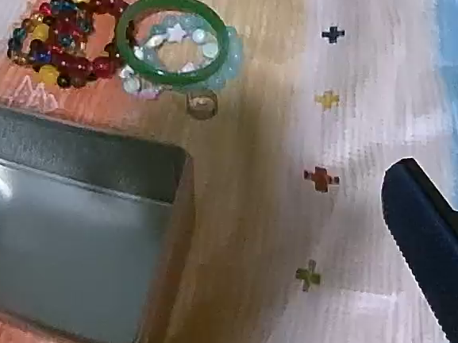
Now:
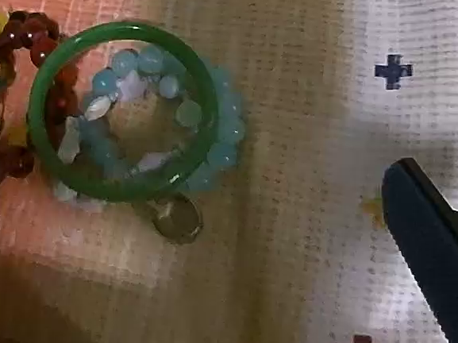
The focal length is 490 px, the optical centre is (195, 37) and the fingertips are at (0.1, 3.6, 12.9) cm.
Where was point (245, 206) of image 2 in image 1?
[243, 99]
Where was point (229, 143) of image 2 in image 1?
[234, 65]
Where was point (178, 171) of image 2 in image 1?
[203, 77]
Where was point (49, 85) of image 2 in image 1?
[128, 22]
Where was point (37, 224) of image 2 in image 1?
[109, 107]
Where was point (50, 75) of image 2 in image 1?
[125, 23]
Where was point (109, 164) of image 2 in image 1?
[160, 74]
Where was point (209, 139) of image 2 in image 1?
[223, 57]
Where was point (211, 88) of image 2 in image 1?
[225, 36]
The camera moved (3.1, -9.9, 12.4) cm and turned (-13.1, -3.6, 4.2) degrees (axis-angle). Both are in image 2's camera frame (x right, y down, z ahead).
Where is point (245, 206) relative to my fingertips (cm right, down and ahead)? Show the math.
Match in image 1: (243, 99)
Lens distortion: small
Without the rotation = (243, 99) rotated by (13.1, 3.6, -4.2) degrees = (275, -18)
Parallax in y = -18 - 206 = -224 px
Pixels from centre = -18 - 37 = -55 px
Depth = (focal length * move down - pixels from centre * move ahead) / parallax = (490 * (-9.9) - (-55) * 12.4) / (-224) = (-4851 - (-682)) / (-224) = -4169 / (-224) = 18.6 cm
Right of the camera: about 2.0 cm
Down from the camera: about 6.7 cm
From the fingertips = (right, down, depth) - fingertips = (2.0, 6.7, 18.6) - (0.1, 3.6, 12.9) = (1.9, 3.1, 5.7) cm
Is that point where the fingertips would close? no
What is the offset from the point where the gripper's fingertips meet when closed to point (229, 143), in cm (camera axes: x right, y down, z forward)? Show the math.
Match in image 1: (234, 65)
Lens distortion: small
Without the rotation = (234, 65) rotated by (13.1, 3.6, -4.2) degrees = (264, -52)
Parallax in y = -52 - 143 = -195 px
Pixels from centre = -52 - 37 = -89 px
Depth = (focal length * move down - pixels from centre * move ahead) / parallax = (490 * (-9.9) - (-89) * 12.4) / (-195) = (-4851 - (-1103.6)) / (-195) = -3747.4 / (-195) = 19.2 cm
Right of the camera = (x - centre x) * depth / focal length = (229 - 195) * 19.2 / 490 = 1.3 cm
Down from the camera = (y - centre y) * depth / focal length = (143 - 37) * 19.2 / 490 = 4.2 cm
From the fingertips = (right, down, depth) - fingertips = (1.3, 4.2, 19.2) - (0.1, 3.6, 12.9) = (1.2, 0.6, 6.3) cm
Is that point where the fingertips would close? no
